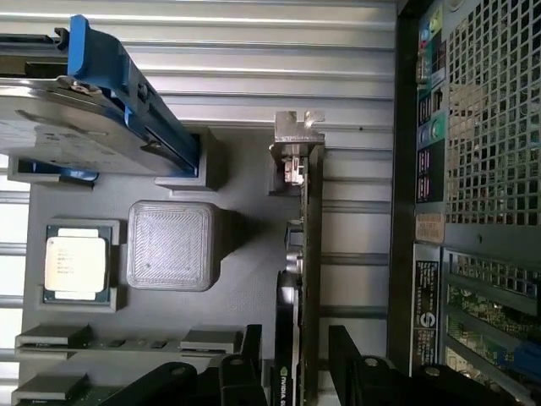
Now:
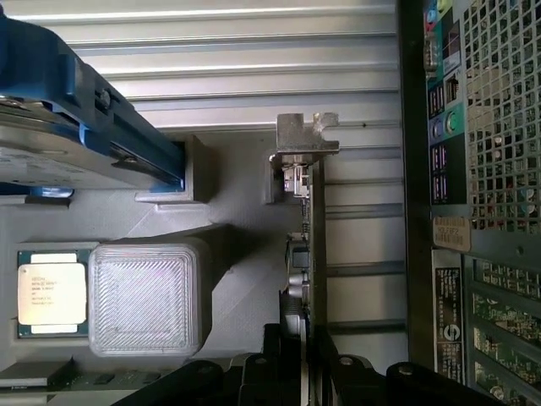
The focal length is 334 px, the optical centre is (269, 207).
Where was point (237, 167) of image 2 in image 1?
[245, 161]
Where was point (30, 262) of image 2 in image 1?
[57, 235]
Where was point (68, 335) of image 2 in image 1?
[87, 302]
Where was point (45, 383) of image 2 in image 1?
[65, 342]
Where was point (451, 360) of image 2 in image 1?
[426, 345]
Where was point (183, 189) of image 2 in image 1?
[196, 176]
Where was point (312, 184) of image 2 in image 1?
[307, 173]
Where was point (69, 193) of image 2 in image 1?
[94, 176]
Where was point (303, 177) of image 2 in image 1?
[300, 167]
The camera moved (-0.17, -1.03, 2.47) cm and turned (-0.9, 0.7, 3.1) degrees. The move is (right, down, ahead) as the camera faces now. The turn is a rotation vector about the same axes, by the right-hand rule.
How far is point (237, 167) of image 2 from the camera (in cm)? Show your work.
Same point in image 1: (245, 161)
Lens distortion: small
Corrected for the turn = (245, 161) rotated by (0.9, -0.7, -3.1) degrees = (238, 157)
Disparity in y = 157 - 167 = -10 px
Pixels from centre = 157 - 207 = -50 px
Depth = (focal length * move down - pixels from centre * move ahead) / disparity = (334 * (-1.03) - (-50) * 2.47) / (-10) = (-344.02 - (-123.5)) / (-10) = -220.52 / (-10) = 22.1 cm
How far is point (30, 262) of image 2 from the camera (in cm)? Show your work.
Same point in image 1: (57, 235)
Lens distortion: small
Corrected for the turn = (57, 235) rotated by (0.9, -0.7, -3.1) degrees = (53, 242)
Disparity in x = 53 - 30 = 23 px
Pixels from centre = 53 - 269 = -216 px
Depth = (focal length * move right - pixels from centre * move ahead) / disparity = (334 * (-0.17) - (-216) * 2.47) / 23 = (-56.78 - (-533.52)) / 23 = 476.74 / 23 = 20.7 cm
